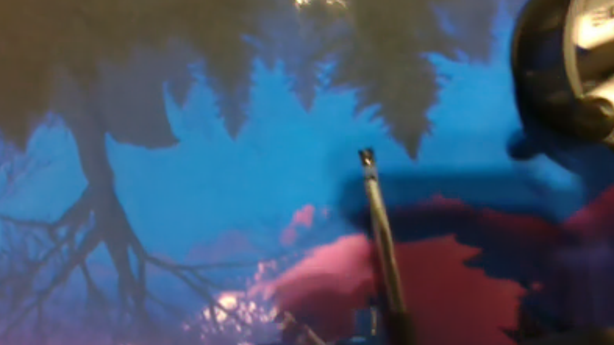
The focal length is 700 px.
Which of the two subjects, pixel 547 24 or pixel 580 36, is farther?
pixel 547 24

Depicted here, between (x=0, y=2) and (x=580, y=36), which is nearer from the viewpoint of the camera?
(x=580, y=36)

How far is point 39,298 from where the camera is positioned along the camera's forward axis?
370 millimetres

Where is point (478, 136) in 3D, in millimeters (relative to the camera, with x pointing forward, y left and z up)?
(348, -85, 18)

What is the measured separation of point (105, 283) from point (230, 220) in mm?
72

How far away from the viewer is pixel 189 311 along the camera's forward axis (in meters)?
0.367

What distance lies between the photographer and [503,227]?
35.3 centimetres

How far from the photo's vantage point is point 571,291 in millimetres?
355

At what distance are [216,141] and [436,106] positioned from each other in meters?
0.111

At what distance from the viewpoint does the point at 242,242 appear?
361 mm

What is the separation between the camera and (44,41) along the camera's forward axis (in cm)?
35.3

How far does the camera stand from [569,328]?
357 millimetres

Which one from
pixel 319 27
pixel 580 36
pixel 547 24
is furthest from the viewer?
pixel 319 27

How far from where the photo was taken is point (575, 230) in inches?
13.81

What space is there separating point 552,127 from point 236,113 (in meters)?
0.156

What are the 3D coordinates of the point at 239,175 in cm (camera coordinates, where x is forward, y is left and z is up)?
(35.7, 3.4, -0.2)

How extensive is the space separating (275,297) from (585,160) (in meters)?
0.170

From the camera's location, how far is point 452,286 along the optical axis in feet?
1.173

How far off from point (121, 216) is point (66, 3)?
0.108 metres

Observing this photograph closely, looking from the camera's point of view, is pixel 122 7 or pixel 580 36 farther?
pixel 122 7

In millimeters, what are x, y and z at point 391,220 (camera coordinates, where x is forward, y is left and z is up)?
(355, -43, -24)

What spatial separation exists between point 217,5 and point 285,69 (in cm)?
4.5

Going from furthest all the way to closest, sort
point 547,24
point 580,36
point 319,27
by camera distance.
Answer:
point 319,27 > point 547,24 > point 580,36
